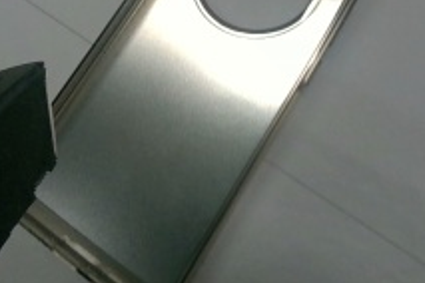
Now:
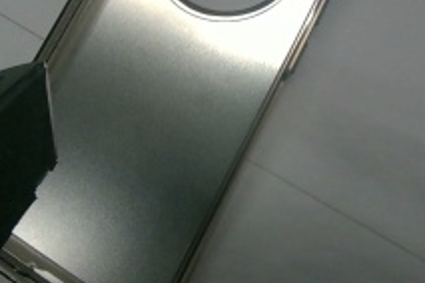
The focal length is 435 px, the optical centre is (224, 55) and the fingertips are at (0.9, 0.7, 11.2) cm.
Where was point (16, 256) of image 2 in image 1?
[51, 228]
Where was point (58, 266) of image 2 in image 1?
[88, 240]
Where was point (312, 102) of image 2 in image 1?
[323, 112]
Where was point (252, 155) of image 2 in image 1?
[267, 155]
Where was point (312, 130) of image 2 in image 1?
[321, 136]
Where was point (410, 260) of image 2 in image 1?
[402, 256]
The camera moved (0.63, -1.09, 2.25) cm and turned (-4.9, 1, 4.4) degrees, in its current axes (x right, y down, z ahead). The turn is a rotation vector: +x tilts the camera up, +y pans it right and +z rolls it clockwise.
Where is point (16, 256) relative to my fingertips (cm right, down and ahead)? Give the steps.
In image 1: (51, 228)
Lens distortion: small
With the camera's turn undone = (51, 228) rotated by (4.9, -1, -4.4) degrees = (60, 200)
Shift in y = 200 - 256 = -56 px
Pixels from centre = 200 - 55 = 145 px
Depth = (focal length × move down - pixels from centre × move ahead) / shift = (435 × (-1.09) - 145 × 2.25) / (-56) = (-474.15 - 326.25) / (-56) = -800.4 / (-56) = 14.3 cm
Right of the camera = (x - centre x) × depth / focal length = (16 - 224) × 14.3 / 435 = -6.8 cm
Down from the camera = (y - centre y) × depth / focal length = (256 - 55) × 14.3 / 435 = 6.6 cm
From the fingertips = (right, down, depth) - fingertips = (-6.8, 6.6, 14.3) - (0.9, 0.7, 11.2) = (-7.7, 5.9, 3.1) cm
Between the fingers? no
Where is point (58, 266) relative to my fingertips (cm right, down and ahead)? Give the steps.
In image 1: (88, 240)
Lens distortion: small
With the camera's turn undone = (88, 240) rotated by (4.9, -1, -4.4) degrees = (97, 208)
Shift in y = 208 - 266 = -58 px
Pixels from centre = 208 - 55 = 153 px
Depth = (focal length × move down - pixels from centre × move ahead) / shift = (435 × (-1.09) - 153 × 2.25) / (-58) = (-474.15 - 344.25) / (-58) = -818.4 / (-58) = 14.1 cm
Right of the camera = (x - centre x) × depth / focal length = (58 - 224) × 14.1 / 435 = -5.4 cm
Down from the camera = (y - centre y) × depth / focal length = (266 - 55) × 14.1 / 435 = 6.8 cm
From the fingertips = (right, down, depth) - fingertips = (-5.4, 6.8, 14.1) - (0.9, 0.7, 11.2) = (-6.3, 6.1, 2.9) cm
Between the fingers? no
